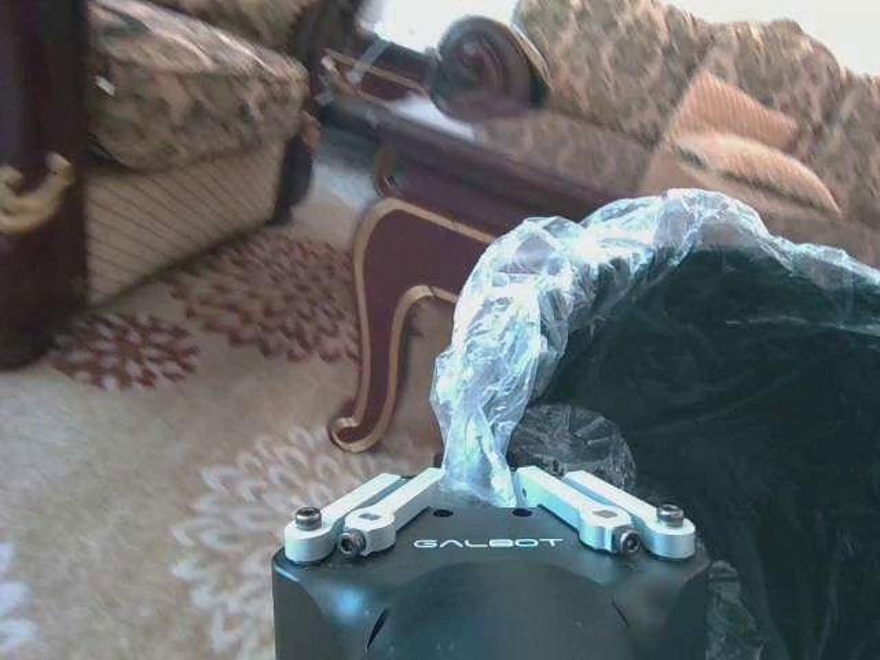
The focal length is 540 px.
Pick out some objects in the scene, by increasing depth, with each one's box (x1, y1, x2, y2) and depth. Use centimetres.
1. dark wooden table: [0, 0, 87, 368], 63.8 cm
2. dark wooden table: [329, 96, 612, 452], 64.7 cm
3. brown patterned sofa: [0, 0, 348, 366], 79.0 cm
4. striped beige pillow: [672, 132, 842, 216], 165.9 cm
5. striped beige pillow: [666, 72, 798, 150], 203.7 cm
6. brown patterned sofa: [439, 0, 880, 265], 213.5 cm

